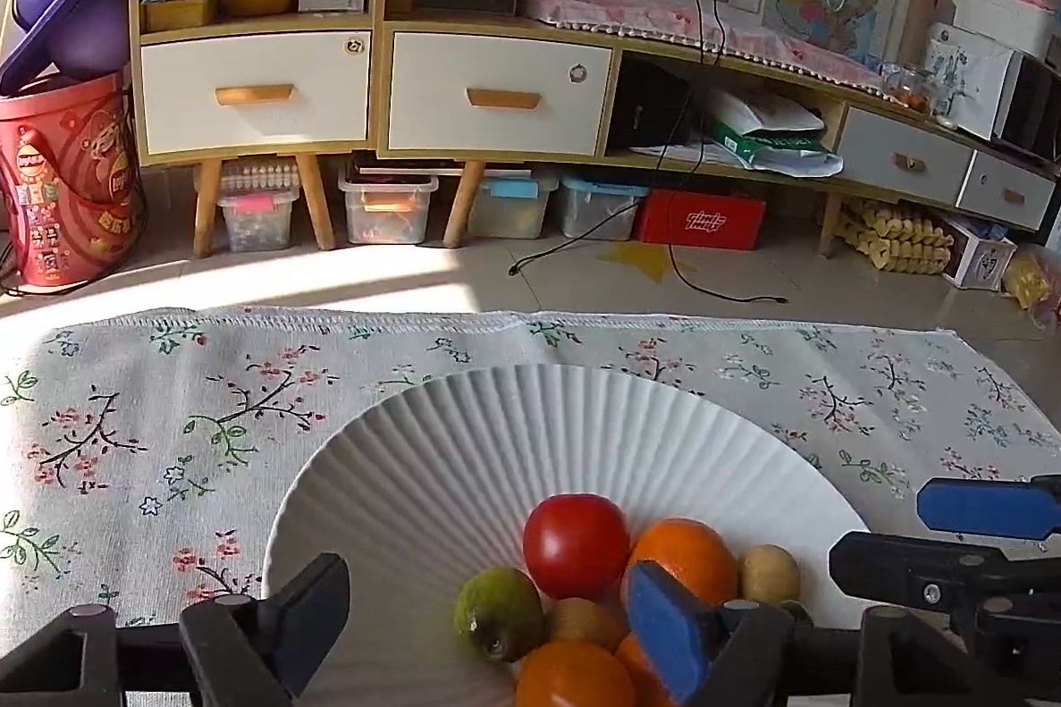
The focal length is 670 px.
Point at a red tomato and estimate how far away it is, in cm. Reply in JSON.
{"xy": [574, 545], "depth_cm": 21.4}
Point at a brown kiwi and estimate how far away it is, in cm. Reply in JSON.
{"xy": [770, 572], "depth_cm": 20.3}
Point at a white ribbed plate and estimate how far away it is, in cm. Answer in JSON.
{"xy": [472, 450], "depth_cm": 24.9}
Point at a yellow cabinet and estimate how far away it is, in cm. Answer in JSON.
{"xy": [357, 73], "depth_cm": 91.5}
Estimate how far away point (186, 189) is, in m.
1.07
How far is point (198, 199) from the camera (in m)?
1.02
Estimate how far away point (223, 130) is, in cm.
91.7
